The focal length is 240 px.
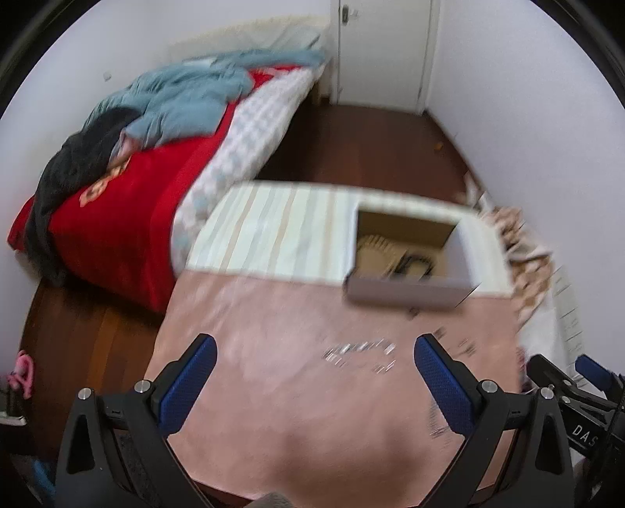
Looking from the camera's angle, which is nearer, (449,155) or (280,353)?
(280,353)

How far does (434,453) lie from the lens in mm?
209

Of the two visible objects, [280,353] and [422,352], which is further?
[280,353]

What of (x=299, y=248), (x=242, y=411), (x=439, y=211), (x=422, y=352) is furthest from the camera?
(x=439, y=211)

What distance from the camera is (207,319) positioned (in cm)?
32.3

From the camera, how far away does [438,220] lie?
339 mm

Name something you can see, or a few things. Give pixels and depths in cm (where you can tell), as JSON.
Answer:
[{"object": "dark garment", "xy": [74, 156]}, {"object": "bed", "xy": [128, 203], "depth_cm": 39.8}, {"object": "dark wooden floor", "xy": [363, 144], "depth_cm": 144.5}, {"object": "crumpled blue blanket", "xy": [187, 97], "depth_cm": 57.1}, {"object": "white door", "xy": [385, 50]}, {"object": "red cover", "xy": [116, 219], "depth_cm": 38.9}]

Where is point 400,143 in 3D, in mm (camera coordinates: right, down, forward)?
(617, -871, 1481)

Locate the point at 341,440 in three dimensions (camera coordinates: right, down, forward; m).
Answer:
(0.033, 0.212, 0.233)

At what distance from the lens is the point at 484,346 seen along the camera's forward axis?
0.937 ft

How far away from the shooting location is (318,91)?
1.822m

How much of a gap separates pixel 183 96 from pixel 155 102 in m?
0.234

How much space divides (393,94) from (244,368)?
2.500 meters

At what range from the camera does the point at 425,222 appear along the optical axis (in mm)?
347

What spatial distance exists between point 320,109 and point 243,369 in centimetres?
221.8

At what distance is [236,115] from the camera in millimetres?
654

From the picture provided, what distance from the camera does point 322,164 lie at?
1.296m

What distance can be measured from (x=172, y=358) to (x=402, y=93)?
2565 millimetres
